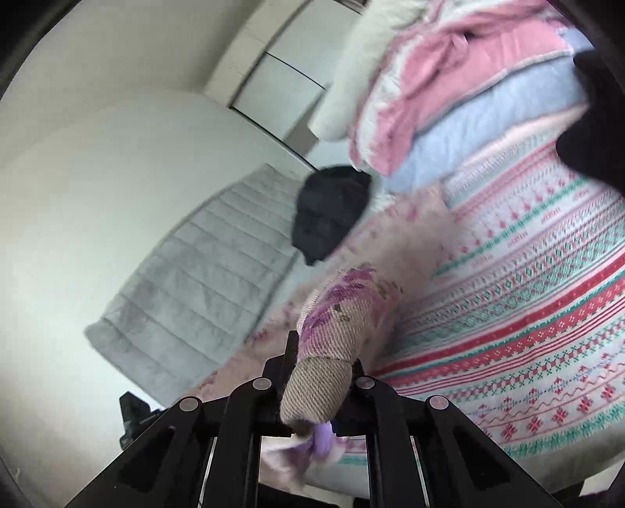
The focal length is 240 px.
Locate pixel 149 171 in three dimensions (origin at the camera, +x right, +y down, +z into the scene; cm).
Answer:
(-102.1, -62.6, 115.0)

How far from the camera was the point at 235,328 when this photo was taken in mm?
1016

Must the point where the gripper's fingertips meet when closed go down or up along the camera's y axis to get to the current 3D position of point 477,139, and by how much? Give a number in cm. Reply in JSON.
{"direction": "up", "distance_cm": 33.2}

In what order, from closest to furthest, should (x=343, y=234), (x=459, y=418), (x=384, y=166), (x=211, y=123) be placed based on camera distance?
(x=459, y=418) < (x=384, y=166) < (x=343, y=234) < (x=211, y=123)

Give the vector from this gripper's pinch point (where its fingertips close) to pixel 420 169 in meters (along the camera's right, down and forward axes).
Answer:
(0.282, -0.308, 0.423)

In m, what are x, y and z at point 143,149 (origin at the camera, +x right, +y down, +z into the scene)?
(-1.150, -0.829, 1.168)

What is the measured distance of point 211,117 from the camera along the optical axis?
5.553 ft

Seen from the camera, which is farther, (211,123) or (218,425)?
(211,123)

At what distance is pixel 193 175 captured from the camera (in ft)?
4.391

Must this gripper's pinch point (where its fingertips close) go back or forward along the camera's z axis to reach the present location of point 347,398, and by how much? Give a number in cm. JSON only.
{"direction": "back", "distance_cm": 5.2}

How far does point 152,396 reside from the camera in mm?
687

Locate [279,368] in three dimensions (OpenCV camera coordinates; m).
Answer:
(-0.014, 0.039, 0.093)

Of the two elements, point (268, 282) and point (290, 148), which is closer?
point (268, 282)

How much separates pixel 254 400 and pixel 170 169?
1646 mm

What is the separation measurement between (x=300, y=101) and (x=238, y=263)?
1678mm

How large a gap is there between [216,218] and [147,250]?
17.33 inches

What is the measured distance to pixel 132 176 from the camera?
1061mm

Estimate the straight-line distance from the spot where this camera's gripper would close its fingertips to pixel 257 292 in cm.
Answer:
107.3

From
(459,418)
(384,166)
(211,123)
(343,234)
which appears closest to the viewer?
(459,418)

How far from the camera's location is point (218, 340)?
37.22 inches

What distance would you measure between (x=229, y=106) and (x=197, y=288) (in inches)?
76.85

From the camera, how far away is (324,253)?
0.965m

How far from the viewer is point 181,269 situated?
1.013 metres

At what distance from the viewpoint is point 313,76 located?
165.0 centimetres

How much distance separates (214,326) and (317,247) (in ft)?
1.836

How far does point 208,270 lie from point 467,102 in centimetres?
117.3

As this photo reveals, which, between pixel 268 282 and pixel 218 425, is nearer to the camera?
pixel 218 425
